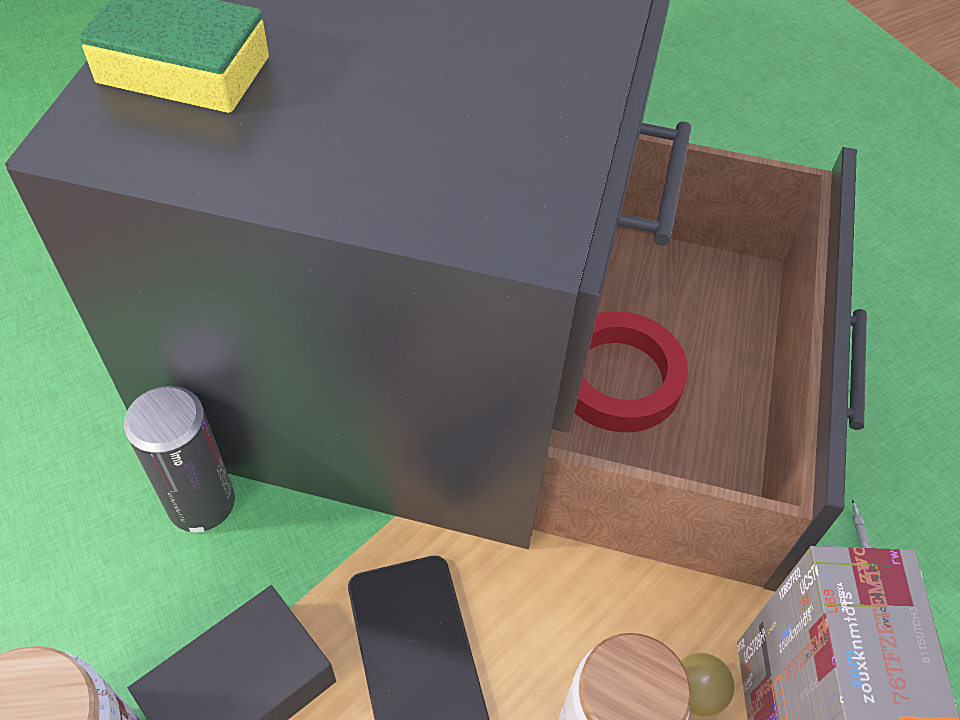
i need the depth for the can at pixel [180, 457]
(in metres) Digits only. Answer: 0.648
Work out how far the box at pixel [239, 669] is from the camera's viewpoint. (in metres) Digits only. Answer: 0.641
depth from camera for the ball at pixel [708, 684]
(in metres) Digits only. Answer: 0.646
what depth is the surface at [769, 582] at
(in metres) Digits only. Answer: 0.711
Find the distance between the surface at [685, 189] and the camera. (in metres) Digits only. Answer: 0.871
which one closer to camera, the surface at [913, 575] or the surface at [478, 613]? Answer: surface at [913, 575]
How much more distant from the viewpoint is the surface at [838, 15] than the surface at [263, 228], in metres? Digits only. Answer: 0.659
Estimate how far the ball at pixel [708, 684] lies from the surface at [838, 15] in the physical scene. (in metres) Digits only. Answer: 0.876
